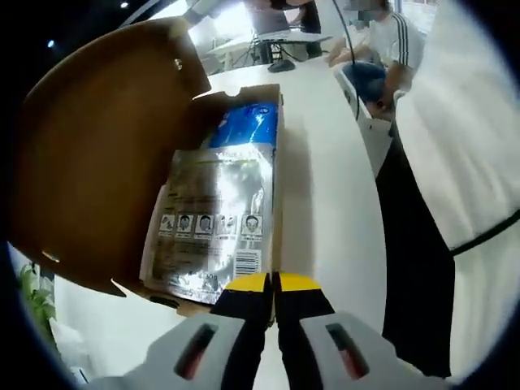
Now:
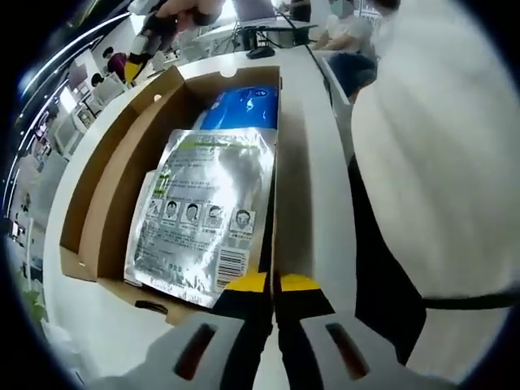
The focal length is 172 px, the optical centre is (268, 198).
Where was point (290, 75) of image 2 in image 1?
[311, 88]
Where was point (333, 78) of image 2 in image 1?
[351, 88]
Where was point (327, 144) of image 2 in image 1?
[354, 155]
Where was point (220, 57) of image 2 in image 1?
[235, 71]
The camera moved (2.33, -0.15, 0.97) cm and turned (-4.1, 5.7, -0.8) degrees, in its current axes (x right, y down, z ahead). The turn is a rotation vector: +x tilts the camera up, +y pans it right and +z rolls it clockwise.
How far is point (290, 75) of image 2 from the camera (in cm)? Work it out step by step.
In image 1: (311, 88)
Lens distortion: too large to triangulate
Depth by eye ≈ 34.9 cm
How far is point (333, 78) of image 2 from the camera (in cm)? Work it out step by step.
In image 1: (351, 88)
Lens distortion: too large to triangulate
Depth by eye ≈ 38.4 cm
